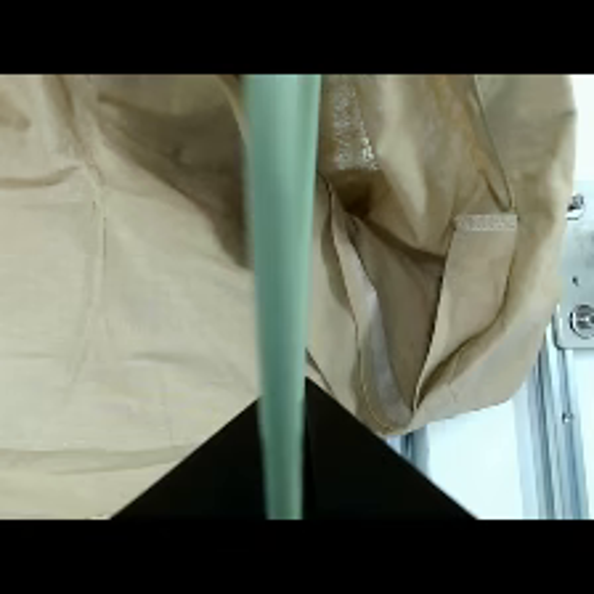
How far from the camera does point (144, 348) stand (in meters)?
0.292

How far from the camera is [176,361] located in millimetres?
295

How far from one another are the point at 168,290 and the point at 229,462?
0.222 m

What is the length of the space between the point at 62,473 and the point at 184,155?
0.160 metres

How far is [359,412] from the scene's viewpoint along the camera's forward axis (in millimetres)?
327

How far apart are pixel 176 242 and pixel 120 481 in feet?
0.369

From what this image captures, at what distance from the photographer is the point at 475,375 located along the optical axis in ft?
1.064

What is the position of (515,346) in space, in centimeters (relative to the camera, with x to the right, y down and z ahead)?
(12.3, 2.0, 32.9)

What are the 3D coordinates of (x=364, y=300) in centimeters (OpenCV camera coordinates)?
(4.5, -0.3, 32.8)

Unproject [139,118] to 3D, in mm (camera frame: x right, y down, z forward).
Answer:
(-67, -92, 308)

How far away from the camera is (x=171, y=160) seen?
31.1 cm

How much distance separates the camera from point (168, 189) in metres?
0.307

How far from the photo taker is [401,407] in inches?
12.88

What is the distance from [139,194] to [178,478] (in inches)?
9.50

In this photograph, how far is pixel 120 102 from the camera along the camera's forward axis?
0.305 metres

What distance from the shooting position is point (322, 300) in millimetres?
323

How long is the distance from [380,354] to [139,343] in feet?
0.404

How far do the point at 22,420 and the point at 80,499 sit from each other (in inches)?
1.71
